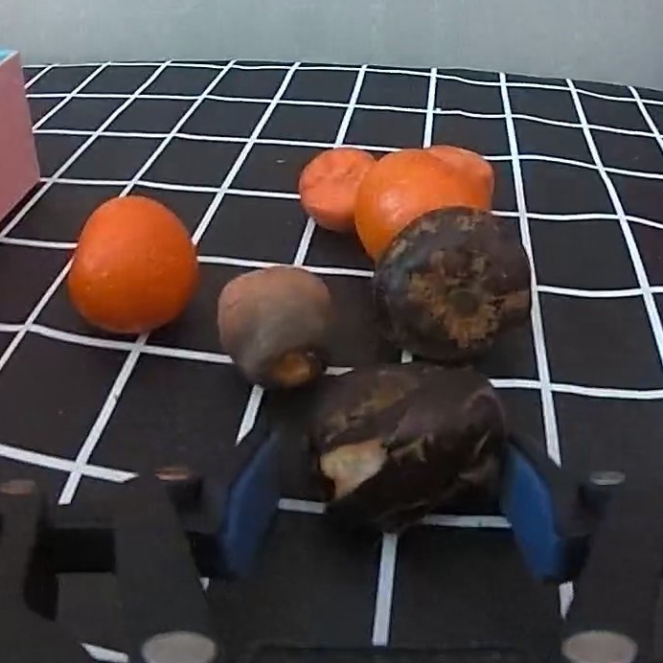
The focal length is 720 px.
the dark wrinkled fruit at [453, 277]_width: 44 mm
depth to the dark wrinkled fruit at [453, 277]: 187 mm
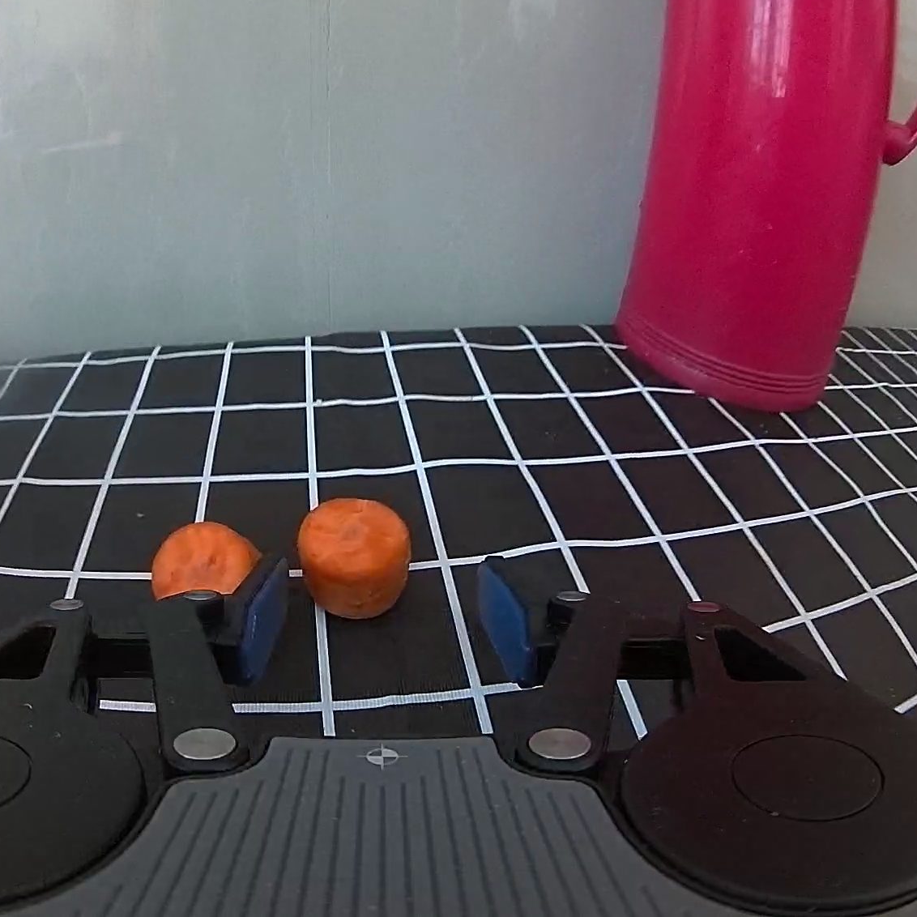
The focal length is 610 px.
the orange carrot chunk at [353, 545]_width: 30 mm
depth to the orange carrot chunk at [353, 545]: 159 mm
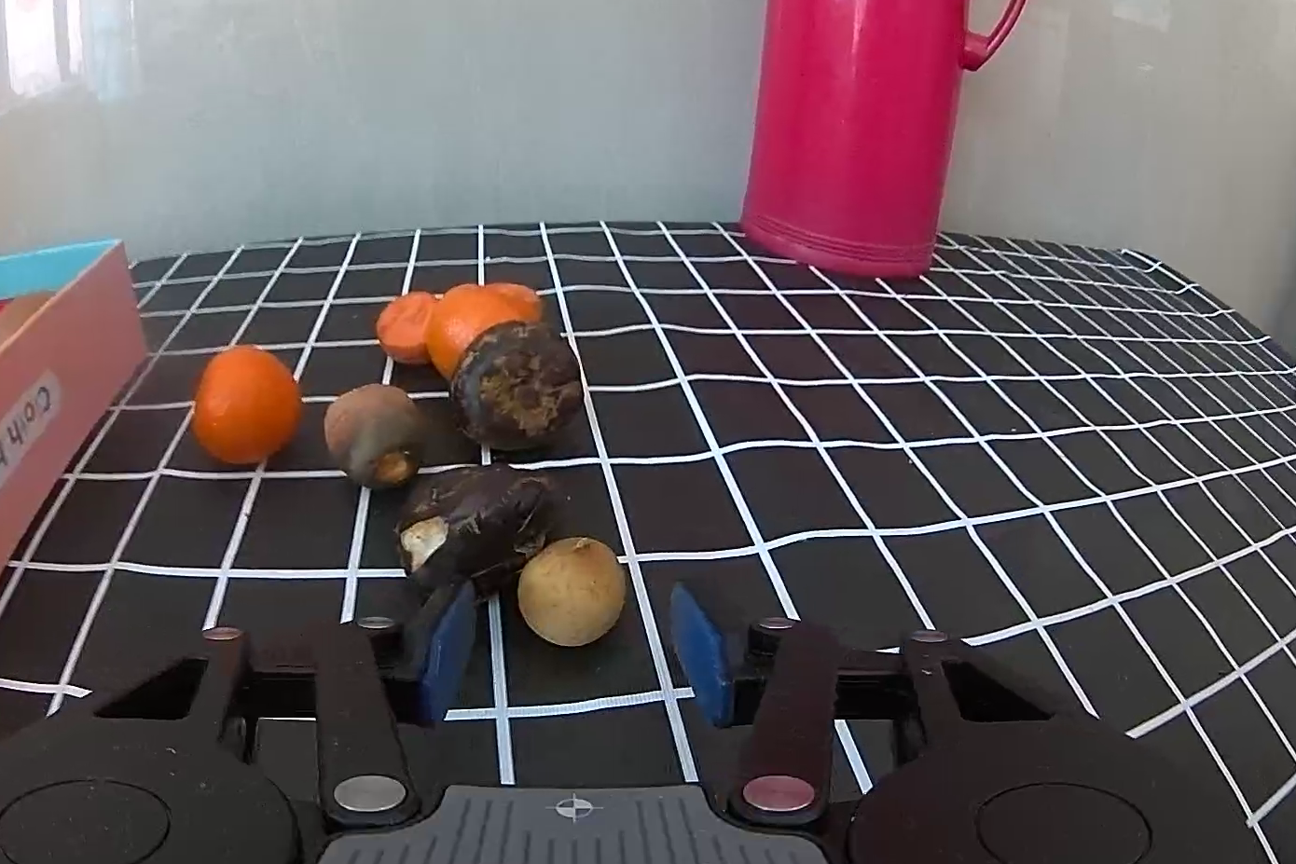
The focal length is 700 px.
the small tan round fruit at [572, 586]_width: 26 mm
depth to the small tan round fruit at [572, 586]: 158 mm
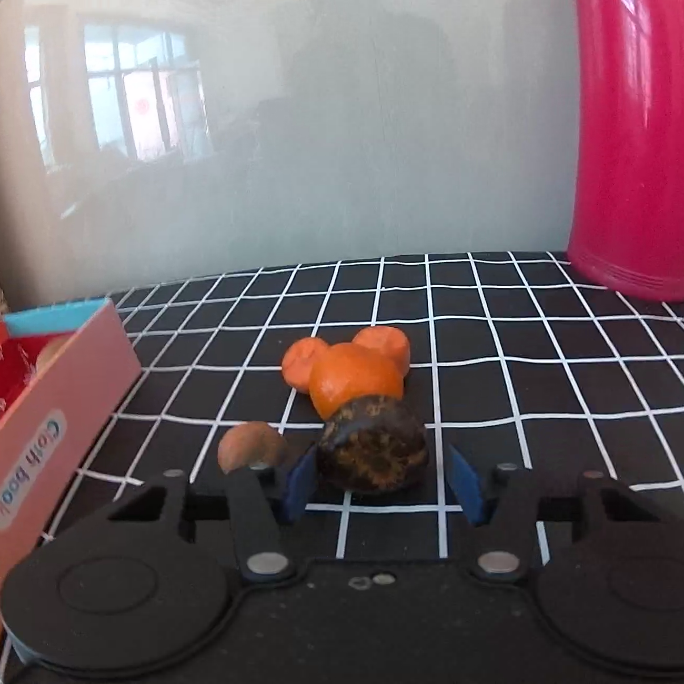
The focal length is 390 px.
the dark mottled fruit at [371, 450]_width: 41 mm
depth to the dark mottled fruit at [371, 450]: 142 mm
